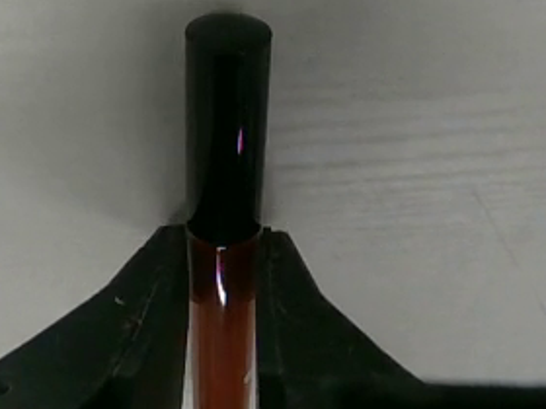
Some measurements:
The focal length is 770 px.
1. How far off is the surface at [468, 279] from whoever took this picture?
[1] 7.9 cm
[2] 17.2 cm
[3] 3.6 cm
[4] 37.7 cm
2
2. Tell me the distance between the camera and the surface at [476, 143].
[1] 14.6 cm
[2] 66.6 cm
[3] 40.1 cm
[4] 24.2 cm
1
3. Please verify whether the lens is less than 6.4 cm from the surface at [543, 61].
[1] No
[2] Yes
1
